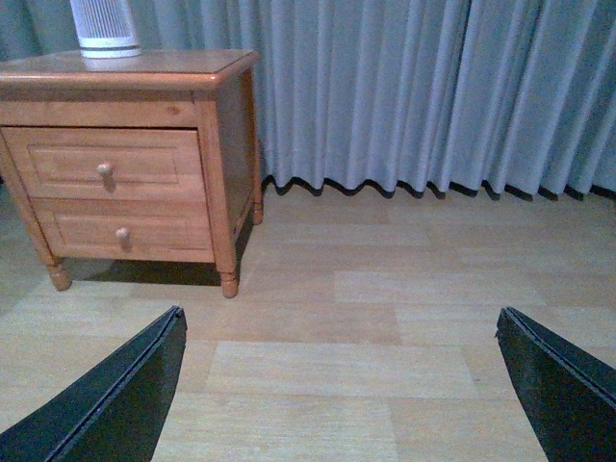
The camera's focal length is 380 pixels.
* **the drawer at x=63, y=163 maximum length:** 13.9 inches
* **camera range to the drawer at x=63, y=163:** 28.3 inches
